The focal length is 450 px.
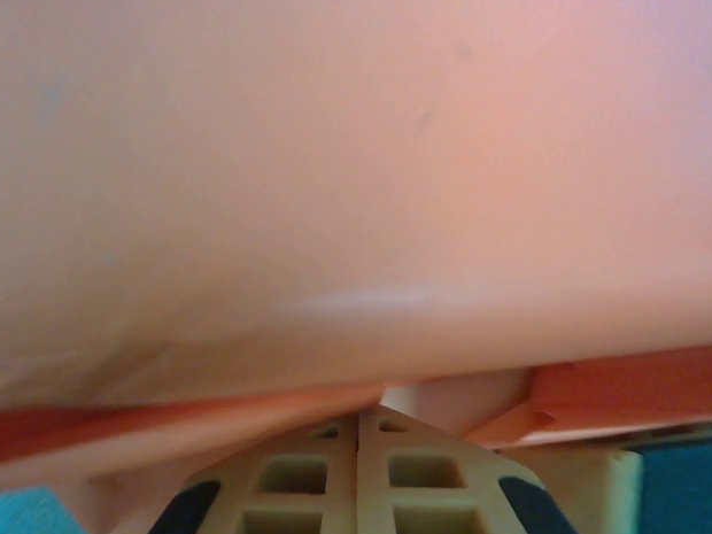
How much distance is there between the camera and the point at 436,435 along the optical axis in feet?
0.252

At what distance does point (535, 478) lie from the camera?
0.209 feet

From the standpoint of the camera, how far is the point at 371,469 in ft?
0.219

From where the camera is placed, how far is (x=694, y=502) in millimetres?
80

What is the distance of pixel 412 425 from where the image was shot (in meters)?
0.081

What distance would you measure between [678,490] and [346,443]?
6.2 cm

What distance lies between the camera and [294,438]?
0.078 metres

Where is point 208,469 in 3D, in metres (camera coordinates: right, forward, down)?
(-0.023, 0.068, 0.031)

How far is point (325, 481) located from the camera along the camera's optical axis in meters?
0.072

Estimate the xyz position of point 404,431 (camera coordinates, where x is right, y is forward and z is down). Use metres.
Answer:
(0.009, 0.079, 0.029)

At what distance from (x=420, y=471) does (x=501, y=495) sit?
0.053 feet

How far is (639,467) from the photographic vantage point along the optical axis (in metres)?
0.085

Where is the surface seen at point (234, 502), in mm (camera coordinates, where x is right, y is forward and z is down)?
(-16, 60, 31)

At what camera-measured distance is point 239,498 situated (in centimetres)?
6.0
